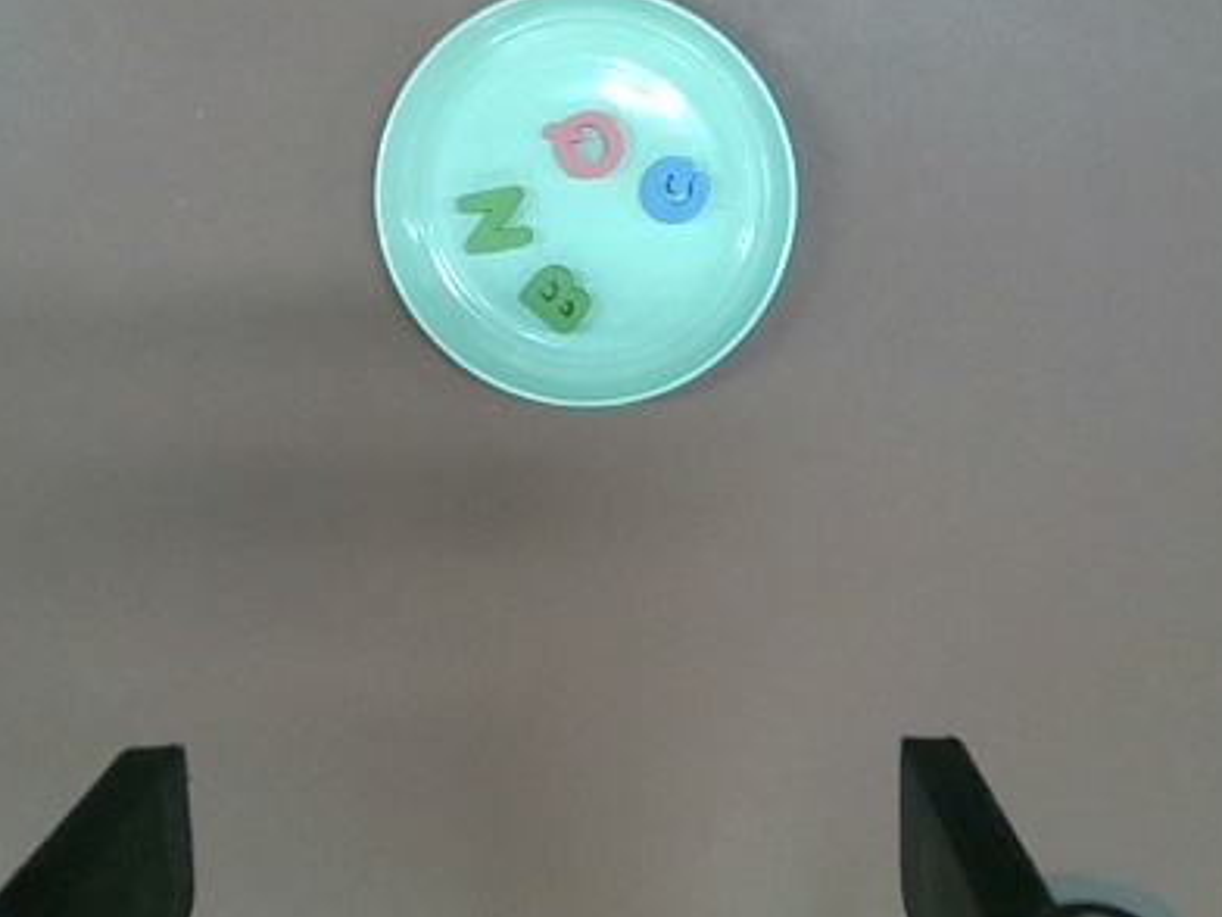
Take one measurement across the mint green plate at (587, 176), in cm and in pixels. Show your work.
Physical size ≈ 19.9 cm
Edges: (375, 194), (796, 194)
Size in the image = 796 − 375 = 421 px
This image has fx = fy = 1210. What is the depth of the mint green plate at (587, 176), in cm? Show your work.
Distance = focal length × physical size / size in the image = 1210 × 19.9 / 421 = 57.2 cm
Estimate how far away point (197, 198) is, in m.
0.598
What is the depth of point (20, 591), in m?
0.637
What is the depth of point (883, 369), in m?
0.597
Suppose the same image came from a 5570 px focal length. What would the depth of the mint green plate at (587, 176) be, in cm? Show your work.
Distance = focal length × physical size / size in the image = 5570 × 19.9 / 421 = 263.3 cm
